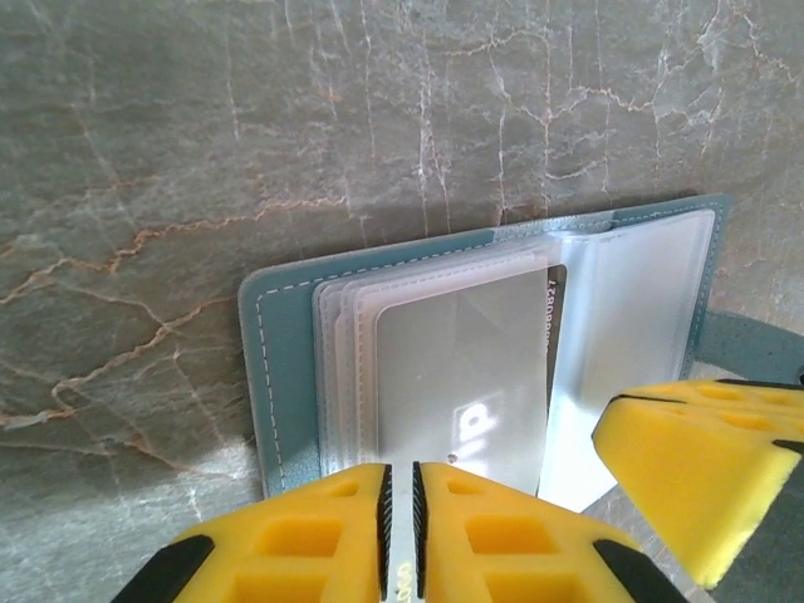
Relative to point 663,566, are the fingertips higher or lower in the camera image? higher
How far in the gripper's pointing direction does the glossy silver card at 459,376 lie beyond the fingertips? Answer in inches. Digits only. 1.0
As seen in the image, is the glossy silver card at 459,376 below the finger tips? no
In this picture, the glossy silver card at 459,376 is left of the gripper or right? right
